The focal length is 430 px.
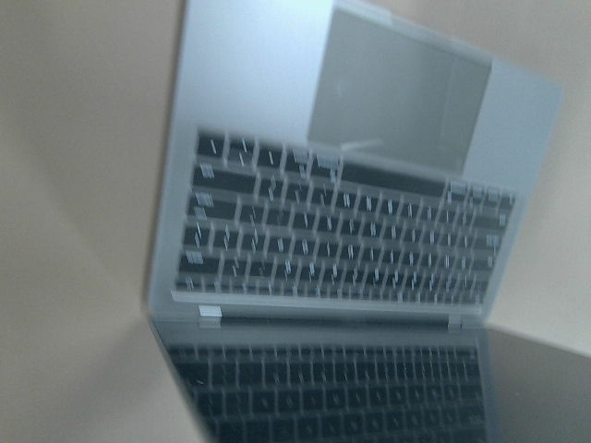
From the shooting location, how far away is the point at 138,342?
0.291 metres

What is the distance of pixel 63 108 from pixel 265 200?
128 millimetres

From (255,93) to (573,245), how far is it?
35.9cm

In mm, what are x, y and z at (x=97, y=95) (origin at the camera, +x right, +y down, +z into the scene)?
(-111, -72, 240)

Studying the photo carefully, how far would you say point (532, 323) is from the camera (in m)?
0.439

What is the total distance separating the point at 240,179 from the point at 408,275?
0.164 m

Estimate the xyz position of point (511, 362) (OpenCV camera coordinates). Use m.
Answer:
(0.175, 0.113, 0.349)

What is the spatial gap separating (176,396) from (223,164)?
0.174m

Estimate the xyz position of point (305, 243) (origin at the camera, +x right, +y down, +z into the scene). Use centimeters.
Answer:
(0.7, 1.4, 30.6)

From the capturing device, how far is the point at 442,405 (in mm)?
269

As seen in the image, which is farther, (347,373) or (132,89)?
(347,373)

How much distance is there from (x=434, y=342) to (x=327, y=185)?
160 millimetres

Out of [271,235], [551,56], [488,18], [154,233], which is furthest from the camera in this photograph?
[551,56]

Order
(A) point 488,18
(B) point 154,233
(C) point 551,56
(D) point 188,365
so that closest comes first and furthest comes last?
(D) point 188,365 → (B) point 154,233 → (A) point 488,18 → (C) point 551,56

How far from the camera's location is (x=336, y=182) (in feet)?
0.989

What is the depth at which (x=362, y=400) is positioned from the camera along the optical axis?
0.835ft

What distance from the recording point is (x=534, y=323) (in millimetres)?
440

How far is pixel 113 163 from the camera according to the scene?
0.253 m

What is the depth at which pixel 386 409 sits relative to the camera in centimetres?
25.2

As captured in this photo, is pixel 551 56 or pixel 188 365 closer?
pixel 188 365

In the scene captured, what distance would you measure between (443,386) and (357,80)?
214mm

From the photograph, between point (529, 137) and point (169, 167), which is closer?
point (169, 167)

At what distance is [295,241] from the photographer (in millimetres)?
303
